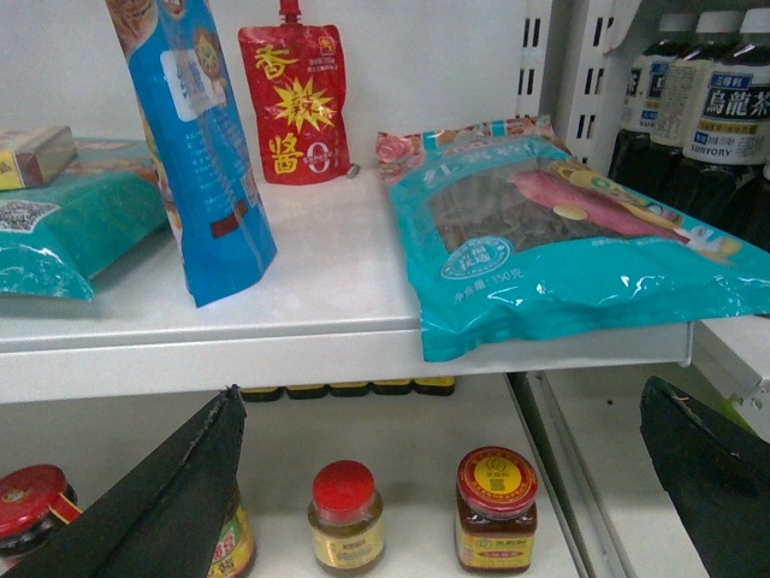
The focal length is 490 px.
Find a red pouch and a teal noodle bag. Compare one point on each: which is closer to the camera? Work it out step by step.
Red pouch: pixel (292, 59), depth ≈ 46.4 cm
Teal noodle bag: pixel (527, 247), depth ≈ 27.3 cm
Compare the depths: 27.3 < 46.4
Closer to the camera: teal noodle bag
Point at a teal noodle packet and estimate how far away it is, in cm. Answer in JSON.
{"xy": [170, 41], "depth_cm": 24.1}
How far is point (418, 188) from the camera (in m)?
0.421
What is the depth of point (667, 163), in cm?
45.9
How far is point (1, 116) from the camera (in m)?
0.516
